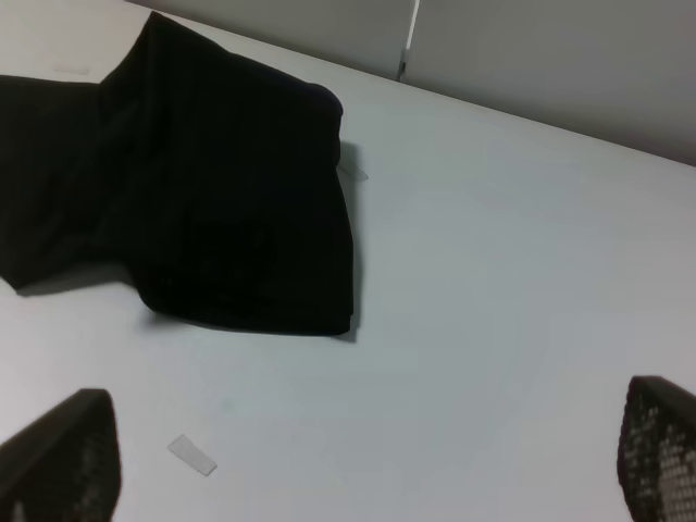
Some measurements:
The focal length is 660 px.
Find the depth of the point at (617,272). Use m. No need to be exact.
I'd estimate 0.55m.
How much distance separates the camera from the point at (443,222), in m? No need to be exact.
It's roughly 0.56m from the lens.
If I'm looking through this camera, how far away is the point at (14,291), in m? No need to be exact.
Its depth is about 0.44m.
Which lies at a shorter distance from the camera: the point at (331,111) or the point at (284,435)?
The point at (284,435), by the look of it.
how far apart the point at (443,222) and the point at (284,435)
Use m. No need to be exact.
About 0.25m, straight-line.
Is it more than 0.2m from the camera to the point at (488,287)?
yes
Guess how far the point at (199,136) is from the lens. Use m. No need to be exact.
0.49m.
